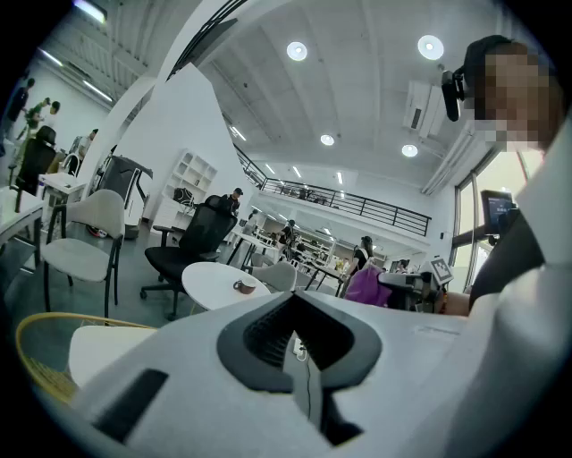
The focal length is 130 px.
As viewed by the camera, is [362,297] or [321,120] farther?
[321,120]

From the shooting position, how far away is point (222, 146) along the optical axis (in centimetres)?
299.6

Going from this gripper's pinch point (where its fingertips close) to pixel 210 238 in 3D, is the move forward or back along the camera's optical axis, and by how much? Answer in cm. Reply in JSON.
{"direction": "forward", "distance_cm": 109.5}

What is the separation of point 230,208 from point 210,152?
101.61 inches

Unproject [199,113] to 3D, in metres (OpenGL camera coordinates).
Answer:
(-2.042, 2.519, -2.170)

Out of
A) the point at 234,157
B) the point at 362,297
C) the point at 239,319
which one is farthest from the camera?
the point at 234,157

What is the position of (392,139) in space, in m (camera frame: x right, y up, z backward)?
(3.025, 2.546, -3.027)

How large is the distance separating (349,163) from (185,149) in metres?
4.809

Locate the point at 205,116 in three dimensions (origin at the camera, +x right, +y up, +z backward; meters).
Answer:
(-1.976, 2.507, -2.312)

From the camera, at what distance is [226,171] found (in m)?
3.410

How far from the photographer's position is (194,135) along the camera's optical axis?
2318mm

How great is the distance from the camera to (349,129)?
3551 millimetres

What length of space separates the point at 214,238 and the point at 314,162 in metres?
4.710

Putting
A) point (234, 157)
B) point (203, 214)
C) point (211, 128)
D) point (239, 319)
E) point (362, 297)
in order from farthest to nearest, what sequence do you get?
point (234, 157) > point (211, 128) > point (203, 214) > point (362, 297) > point (239, 319)

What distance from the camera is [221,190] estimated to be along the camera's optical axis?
11.421 feet

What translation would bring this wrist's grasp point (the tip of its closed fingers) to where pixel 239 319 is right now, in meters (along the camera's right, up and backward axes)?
(-0.036, 0.001, 0.047)

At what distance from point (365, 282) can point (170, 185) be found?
355.2cm

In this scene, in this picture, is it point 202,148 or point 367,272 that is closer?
point 367,272

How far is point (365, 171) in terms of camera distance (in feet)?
13.151

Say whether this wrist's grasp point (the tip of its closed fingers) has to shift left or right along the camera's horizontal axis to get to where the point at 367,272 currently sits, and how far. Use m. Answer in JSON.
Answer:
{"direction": "right", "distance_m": 0.146}

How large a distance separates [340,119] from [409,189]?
10.180 feet

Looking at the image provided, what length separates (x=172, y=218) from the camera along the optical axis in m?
2.319

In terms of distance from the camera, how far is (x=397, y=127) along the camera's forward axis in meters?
2.664

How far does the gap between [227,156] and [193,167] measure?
3.273ft

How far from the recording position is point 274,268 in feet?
4.207

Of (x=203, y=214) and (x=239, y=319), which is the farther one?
(x=203, y=214)

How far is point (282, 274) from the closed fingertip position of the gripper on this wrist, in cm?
123.2
